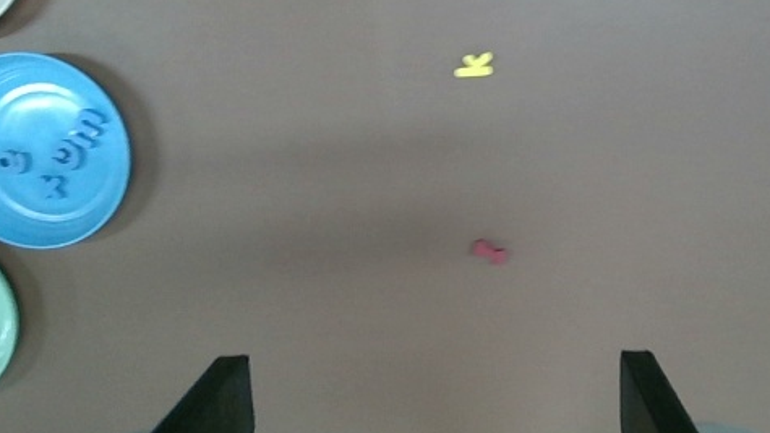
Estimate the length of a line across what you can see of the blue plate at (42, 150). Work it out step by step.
True size ≈ 19.5 cm
Edge pixels: (42, 55), (42, 247)
Apparent size = 247 - 55 = 192 px
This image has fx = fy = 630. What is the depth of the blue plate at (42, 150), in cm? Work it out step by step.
Distance from the camera = focal length * true size / apparent size = 630 * 19.5 / 192 = 64.0 cm
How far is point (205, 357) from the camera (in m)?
0.674
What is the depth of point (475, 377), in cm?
66.5
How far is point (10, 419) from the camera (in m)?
0.697
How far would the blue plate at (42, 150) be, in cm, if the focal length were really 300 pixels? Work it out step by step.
Distance from the camera = focal length * true size / apparent size = 300 * 19.5 / 192 = 30.5 cm
